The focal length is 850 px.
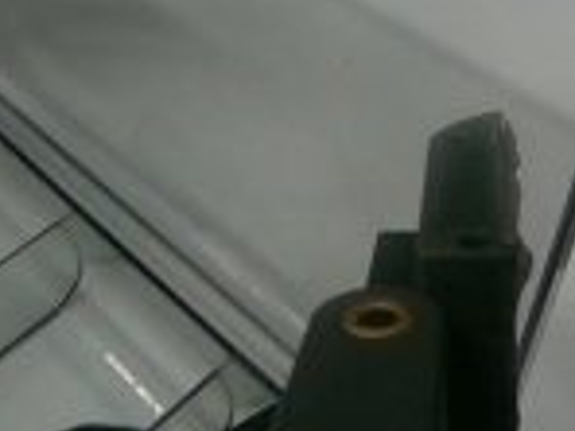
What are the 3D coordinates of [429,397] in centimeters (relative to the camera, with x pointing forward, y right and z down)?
(6.3, 1.1, 1.4)

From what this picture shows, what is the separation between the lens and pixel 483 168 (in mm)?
90

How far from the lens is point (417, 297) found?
7.5cm

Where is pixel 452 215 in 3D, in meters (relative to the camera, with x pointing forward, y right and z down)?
(0.083, 0.016, 0.000)

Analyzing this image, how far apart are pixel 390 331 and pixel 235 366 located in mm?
141

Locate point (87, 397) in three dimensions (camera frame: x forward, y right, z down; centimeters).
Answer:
(21.2, -4.4, 4.2)

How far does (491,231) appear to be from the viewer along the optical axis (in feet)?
0.261

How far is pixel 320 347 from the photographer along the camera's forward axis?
71 mm

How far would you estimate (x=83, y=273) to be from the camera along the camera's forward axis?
235 millimetres

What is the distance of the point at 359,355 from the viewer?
2.71 inches

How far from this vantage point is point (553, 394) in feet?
0.617

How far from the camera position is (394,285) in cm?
8.5

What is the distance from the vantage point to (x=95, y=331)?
22.3cm
